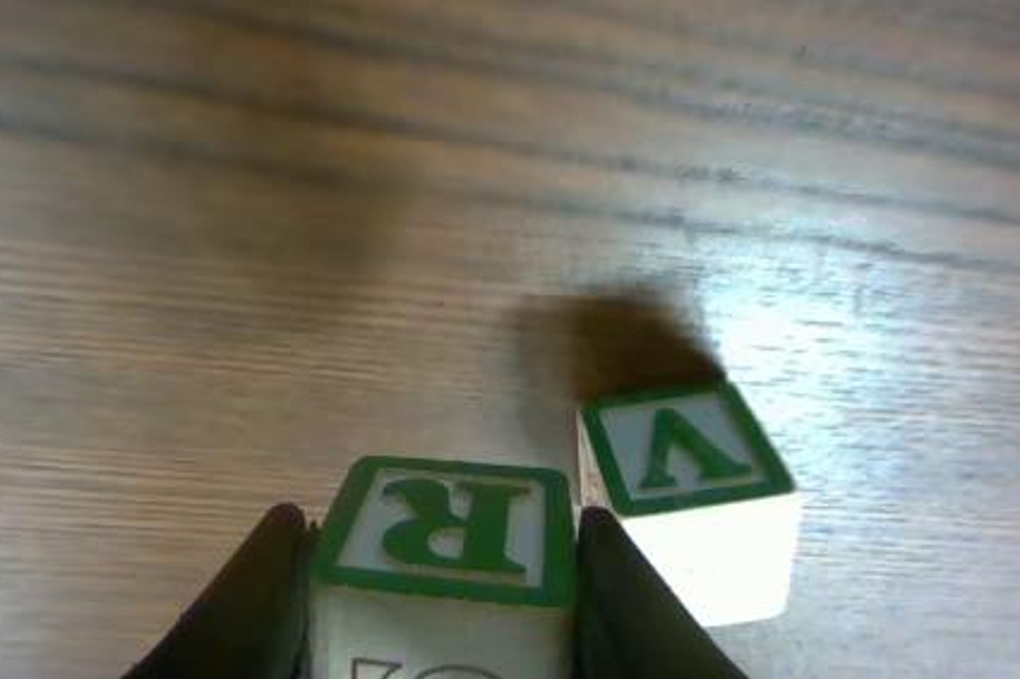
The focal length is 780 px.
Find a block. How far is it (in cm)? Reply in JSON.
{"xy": [440, 565], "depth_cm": 8.3}
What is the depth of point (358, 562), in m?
0.08
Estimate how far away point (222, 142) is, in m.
0.12
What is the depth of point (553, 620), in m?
0.08
